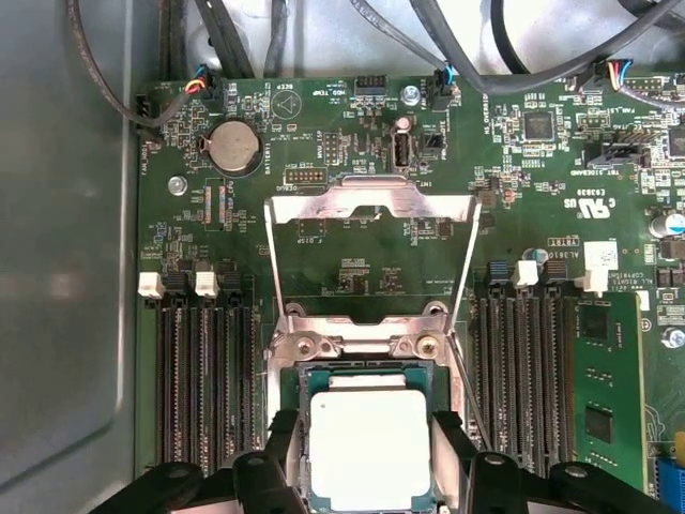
**Depth estimate for the point at 102,110, please. Use mm.**
about 151mm

**What's the camera depth reading for the point at 157,411 (mm)?**
about 163mm

**How far does the camera sit from the point at 588,130 (mm)?**
about 171mm

**Estimate the distance that separates the point at 588,130 and the point at 502,190. Use mm.**
about 43mm

